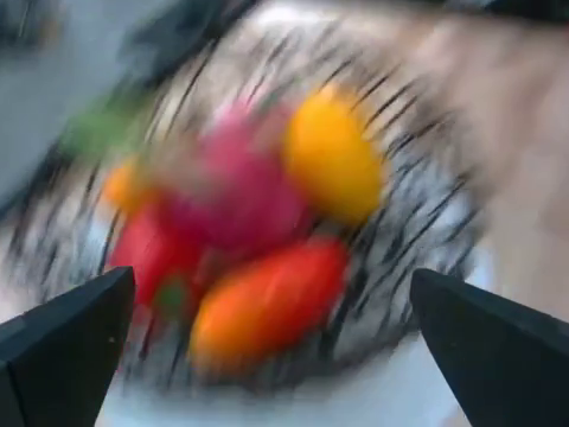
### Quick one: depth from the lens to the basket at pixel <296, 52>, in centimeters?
Estimated at 53.6 cm.

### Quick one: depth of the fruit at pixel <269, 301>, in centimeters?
Estimated at 24.7 cm.

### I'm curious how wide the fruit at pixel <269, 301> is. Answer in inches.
Around 2.3 in across.

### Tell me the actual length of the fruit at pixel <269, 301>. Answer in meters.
0.119 m end to end.

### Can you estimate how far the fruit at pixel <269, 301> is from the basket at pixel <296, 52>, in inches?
roughly 16.1 in

